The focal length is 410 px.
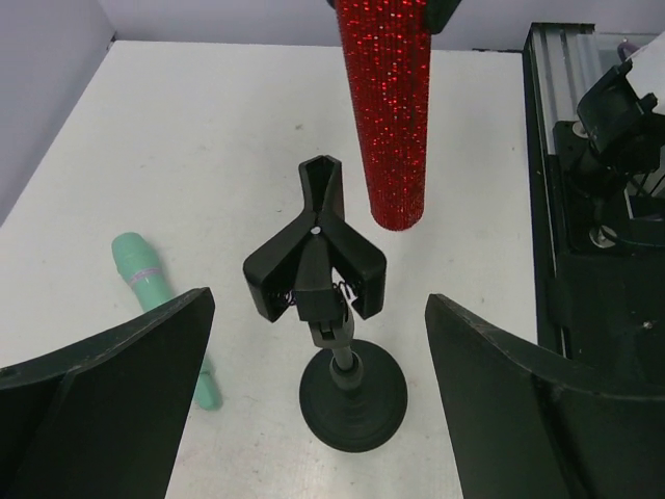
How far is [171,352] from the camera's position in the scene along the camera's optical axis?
11.5 cm

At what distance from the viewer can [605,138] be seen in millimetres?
401

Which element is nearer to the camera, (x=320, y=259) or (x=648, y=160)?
(x=320, y=259)

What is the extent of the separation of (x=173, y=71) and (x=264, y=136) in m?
0.23

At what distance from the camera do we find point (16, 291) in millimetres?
509

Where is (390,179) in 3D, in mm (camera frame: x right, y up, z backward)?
(35, 43, -236)

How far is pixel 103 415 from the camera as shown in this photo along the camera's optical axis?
8.1 centimetres

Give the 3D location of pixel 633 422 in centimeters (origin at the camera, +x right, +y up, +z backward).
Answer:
(3.6, -2.0, -4.8)

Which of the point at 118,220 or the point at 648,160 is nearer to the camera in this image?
the point at 648,160

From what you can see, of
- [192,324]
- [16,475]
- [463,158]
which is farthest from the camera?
[463,158]

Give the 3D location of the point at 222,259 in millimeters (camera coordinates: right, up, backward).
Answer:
(-133, -6, -505)

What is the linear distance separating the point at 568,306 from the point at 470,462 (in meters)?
0.41

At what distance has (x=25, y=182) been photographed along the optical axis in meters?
0.60

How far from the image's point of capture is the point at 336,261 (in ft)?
0.51

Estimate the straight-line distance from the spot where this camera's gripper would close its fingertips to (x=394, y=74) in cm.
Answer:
10.0

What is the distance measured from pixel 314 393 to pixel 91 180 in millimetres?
444

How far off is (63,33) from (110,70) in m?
0.08

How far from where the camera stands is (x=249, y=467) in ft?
1.30

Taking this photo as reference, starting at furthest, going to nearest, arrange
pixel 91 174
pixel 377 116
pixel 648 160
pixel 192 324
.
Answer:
pixel 91 174 → pixel 648 160 → pixel 377 116 → pixel 192 324

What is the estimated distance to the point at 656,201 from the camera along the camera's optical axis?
49.2cm

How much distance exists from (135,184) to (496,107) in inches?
20.58

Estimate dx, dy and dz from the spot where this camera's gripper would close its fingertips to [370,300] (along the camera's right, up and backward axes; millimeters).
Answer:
(20, 0, 0)

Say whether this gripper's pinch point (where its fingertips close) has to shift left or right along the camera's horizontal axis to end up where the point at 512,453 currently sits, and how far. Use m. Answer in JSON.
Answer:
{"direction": "right", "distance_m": 0.040}

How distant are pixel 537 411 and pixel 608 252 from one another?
484 mm

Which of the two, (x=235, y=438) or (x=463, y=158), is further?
(x=463, y=158)

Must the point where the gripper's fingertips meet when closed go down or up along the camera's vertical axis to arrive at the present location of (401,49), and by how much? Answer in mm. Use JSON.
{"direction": "up", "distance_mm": 98}

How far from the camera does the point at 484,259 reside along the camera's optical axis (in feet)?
1.56
